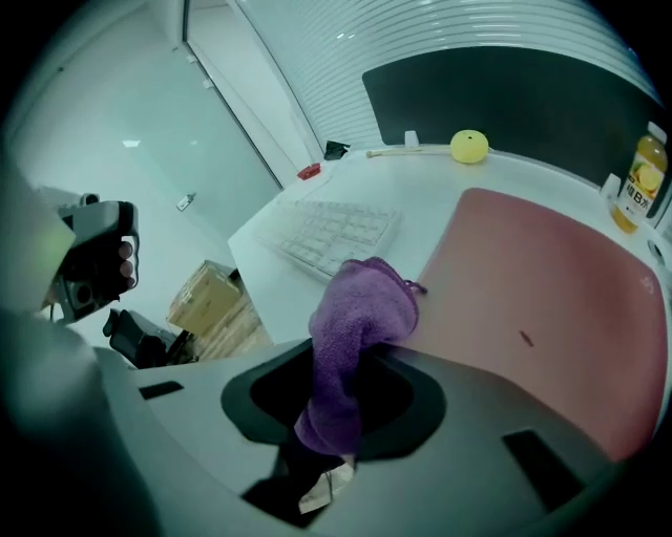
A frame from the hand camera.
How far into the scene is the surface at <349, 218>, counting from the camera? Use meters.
Its depth is about 0.224 meters.
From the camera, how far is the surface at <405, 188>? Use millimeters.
The camera is 273 millimeters from the surface at <405, 188>.
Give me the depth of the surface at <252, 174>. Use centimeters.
127.9 centimeters or so.
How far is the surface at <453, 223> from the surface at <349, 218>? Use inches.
The distance is about 5.7 inches.
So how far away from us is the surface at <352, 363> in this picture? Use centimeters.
8.3 centimeters, roughly.
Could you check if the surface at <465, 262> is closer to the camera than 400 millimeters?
Yes.
